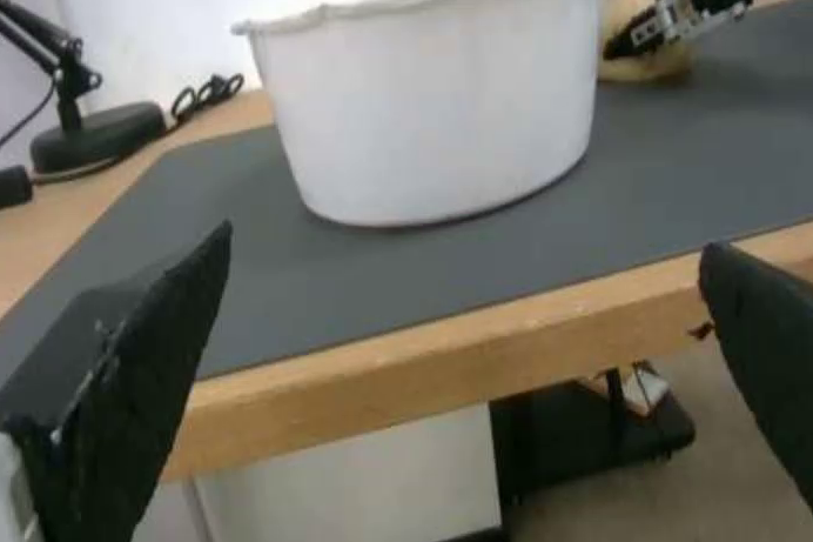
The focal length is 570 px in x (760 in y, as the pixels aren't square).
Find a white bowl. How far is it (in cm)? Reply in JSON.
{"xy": [432, 88], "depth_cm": 27.6}
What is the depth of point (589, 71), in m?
0.327
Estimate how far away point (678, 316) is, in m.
0.243
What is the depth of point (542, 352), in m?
0.245
